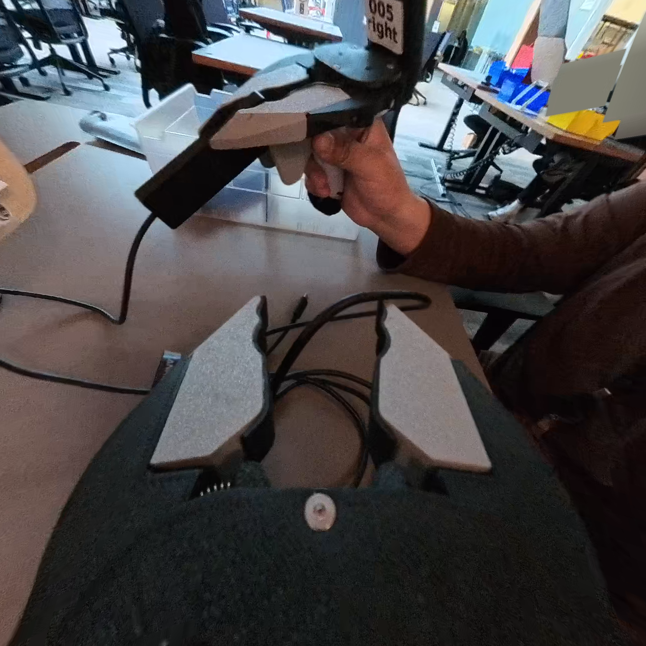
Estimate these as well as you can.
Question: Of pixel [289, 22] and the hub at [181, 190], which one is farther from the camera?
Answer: Pixel [289, 22]

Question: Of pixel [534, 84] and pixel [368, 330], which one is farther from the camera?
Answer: Pixel [534, 84]

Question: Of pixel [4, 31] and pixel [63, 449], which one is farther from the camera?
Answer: Pixel [4, 31]

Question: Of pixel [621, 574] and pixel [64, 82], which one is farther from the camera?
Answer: Pixel [64, 82]

